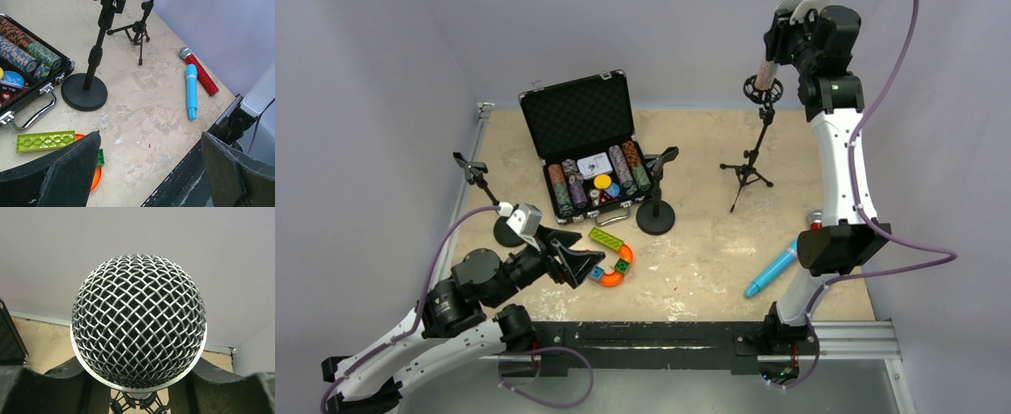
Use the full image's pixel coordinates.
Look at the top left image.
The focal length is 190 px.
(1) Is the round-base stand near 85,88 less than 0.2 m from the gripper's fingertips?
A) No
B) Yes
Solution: A) No
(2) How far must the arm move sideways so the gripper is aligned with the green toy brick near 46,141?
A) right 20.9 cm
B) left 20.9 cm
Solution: B) left 20.9 cm
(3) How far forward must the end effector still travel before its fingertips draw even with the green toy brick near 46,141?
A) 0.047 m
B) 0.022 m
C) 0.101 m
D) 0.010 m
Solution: C) 0.101 m
